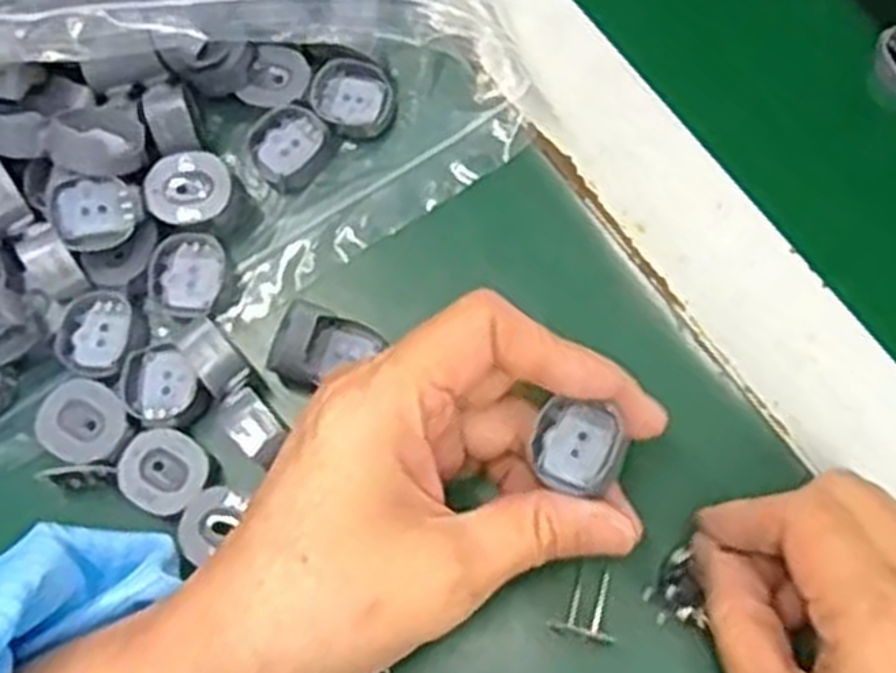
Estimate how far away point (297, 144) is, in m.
0.387
